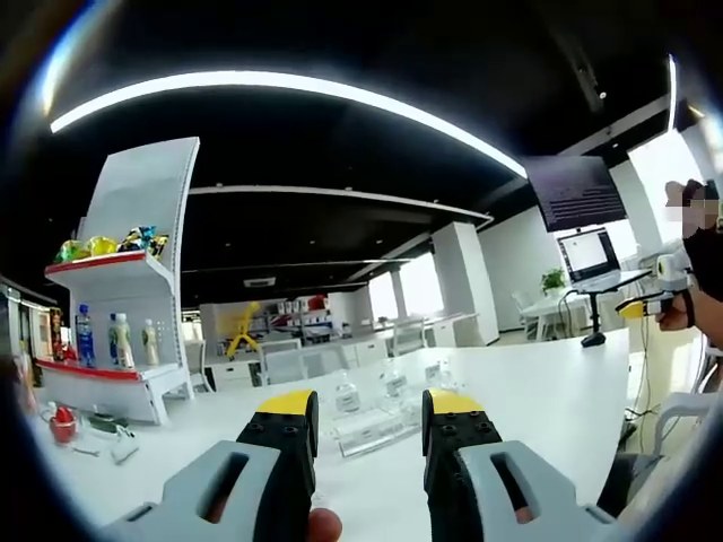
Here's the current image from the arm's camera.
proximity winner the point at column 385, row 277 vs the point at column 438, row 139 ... the point at column 438, row 139
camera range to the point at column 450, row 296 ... 4.76 meters
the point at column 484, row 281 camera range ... 4.52 meters
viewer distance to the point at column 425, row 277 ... 5.93 meters
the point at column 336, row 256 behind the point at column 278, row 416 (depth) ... 5.52 meters
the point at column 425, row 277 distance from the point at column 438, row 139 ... 3.81 meters
